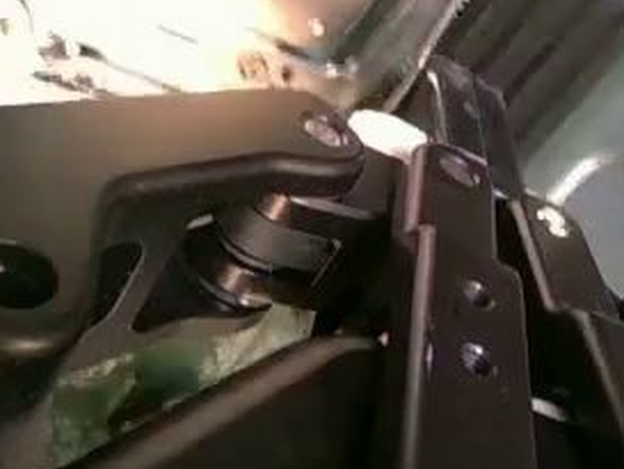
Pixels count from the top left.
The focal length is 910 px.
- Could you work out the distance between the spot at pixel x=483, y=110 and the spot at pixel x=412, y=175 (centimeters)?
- It's about 3.5 cm.
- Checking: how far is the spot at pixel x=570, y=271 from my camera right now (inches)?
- Somewhere near 4.3 in.
